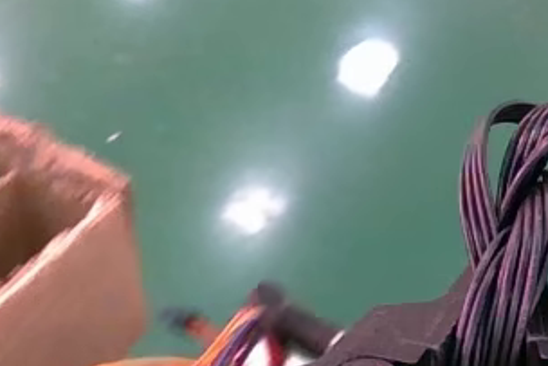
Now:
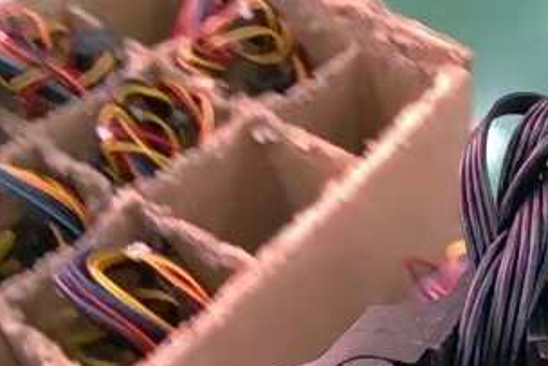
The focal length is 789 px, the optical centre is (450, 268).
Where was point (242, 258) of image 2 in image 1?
out of view
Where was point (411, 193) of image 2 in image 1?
[60, 316]
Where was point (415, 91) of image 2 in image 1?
[70, 218]
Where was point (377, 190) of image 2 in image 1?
[15, 318]
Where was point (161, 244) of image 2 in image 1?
out of view
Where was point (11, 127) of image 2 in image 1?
out of view
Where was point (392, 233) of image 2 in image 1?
[38, 355]
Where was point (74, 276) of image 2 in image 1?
out of view
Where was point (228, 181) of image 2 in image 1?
out of view
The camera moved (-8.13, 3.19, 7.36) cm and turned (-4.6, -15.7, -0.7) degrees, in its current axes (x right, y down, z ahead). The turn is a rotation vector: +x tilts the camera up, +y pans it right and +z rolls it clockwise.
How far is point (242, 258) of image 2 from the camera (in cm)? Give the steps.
Same point in image 1: out of view, so can't triangulate
Depth ~ 40.7 cm
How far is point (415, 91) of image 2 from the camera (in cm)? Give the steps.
Same point in image 1: (70, 218)
Lens distortion: small
Corrected for the turn = (70, 218) rotated by (4.6, 15.7, 0.7) degrees = (310, 158)
Disparity in x = 310 - 415 = -105 px
Pixels from centre = 310 - 450 = -140 px
Depth = (focal length * move right - pixels from centre * move ahead) / disparity = (789 * (-8.13) - (-140) * 7.36) / (-105) = (-6414.57 - (-1030.4)) / (-105) = -5384.17 / (-105) = 51.3 cm
